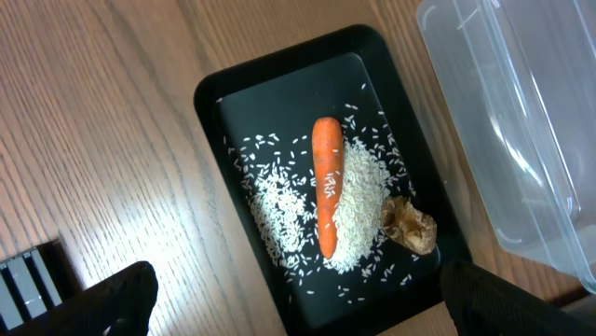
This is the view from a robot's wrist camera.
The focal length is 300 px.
> What is the longest measurement of the carrot?
(1) 13cm
(2) 28cm
(3) 6cm
1
> Tell me how far into the scene the black tray sits, measured from the camera.
(1) 14cm
(2) 31cm
(3) 66cm
(4) 7cm
2
